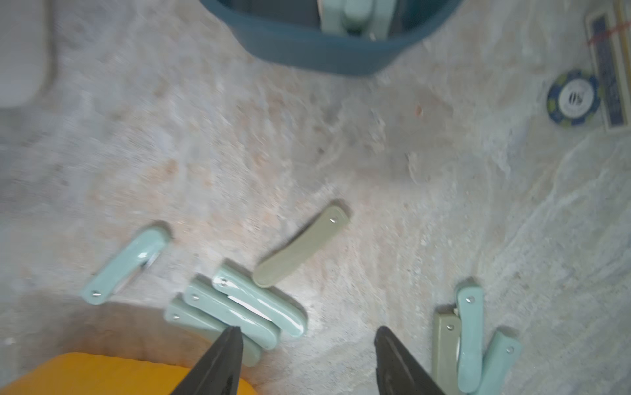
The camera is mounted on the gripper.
| fingertips to the loose olive knife | 4.5 in. |
